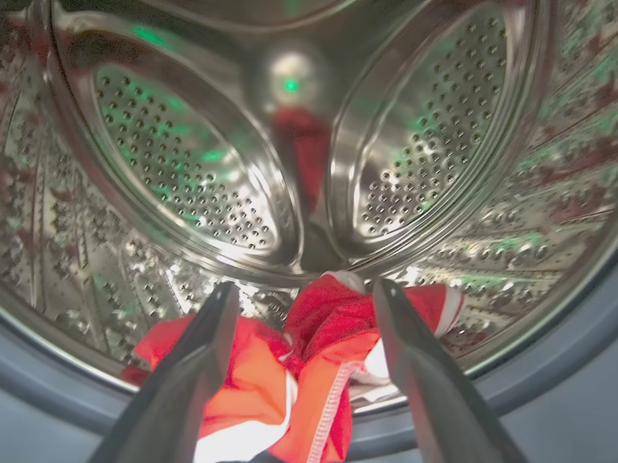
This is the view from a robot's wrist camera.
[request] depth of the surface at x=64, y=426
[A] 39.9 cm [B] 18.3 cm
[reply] [B]
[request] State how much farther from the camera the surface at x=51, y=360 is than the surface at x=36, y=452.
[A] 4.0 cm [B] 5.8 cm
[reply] [A]
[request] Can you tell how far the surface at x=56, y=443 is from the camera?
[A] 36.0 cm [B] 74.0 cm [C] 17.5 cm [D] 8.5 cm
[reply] [C]
